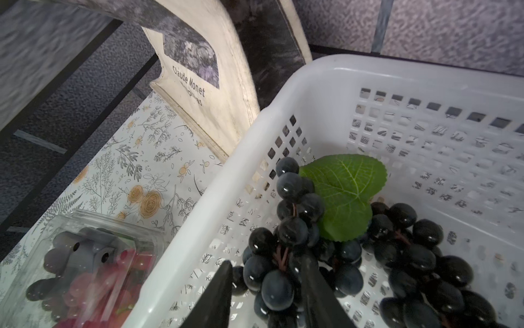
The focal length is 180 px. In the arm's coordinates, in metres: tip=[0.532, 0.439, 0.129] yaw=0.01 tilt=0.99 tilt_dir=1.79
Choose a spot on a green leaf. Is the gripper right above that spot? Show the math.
Green leaf: at (346, 187)
Where the gripper would land: (269, 270)
Error right in the image ≈ 0.052 m
Error up in the image ≈ 0.051 m
Image right, in the arm's axes = (cos(yaw), sin(yaw)) = (cos(0.01), sin(0.01)) = (1.000, 0.010)
Image up, in the arm's axes = (-sin(yaw), cos(yaw)) = (-0.010, 1.000)
Move = error right · image right + error up · image up = 0.052 · (1.000, 0.010) + 0.051 · (-0.010, 1.000) = (0.051, 0.052) m
Goal = tip + move = (0.532, 0.439) + (0.051, 0.052) = (0.583, 0.491) m
Length of the move = √(0.051² + 0.052²) = 0.073 m
Lined up (within 0.02 m)? 0.073 ≥ 0.02, so no
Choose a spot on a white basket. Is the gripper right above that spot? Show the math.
White basket: at (325, 74)
Where the gripper would land: (269, 270)
Error right in the image ≈ 0.047 m
Error up in the image ≈ 0.123 m
Image right, in the arm's axes = (cos(yaw), sin(yaw)) = (cos(0.01), sin(0.01)) = (1.000, 0.010)
Image up, in the arm's axes = (-sin(yaw), cos(yaw)) = (-0.010, 1.000)
Move = error right · image right + error up · image up = 0.047 · (1.000, 0.010) + 0.123 · (-0.010, 1.000) = (0.046, 0.123) m
Goal = tip + move = (0.532, 0.439) + (0.046, 0.123) = (0.578, 0.562) m
Length of the move = √(0.046² + 0.123²) = 0.131 m
Lined up (within 0.02 m)? 0.131 ≥ 0.02, so no
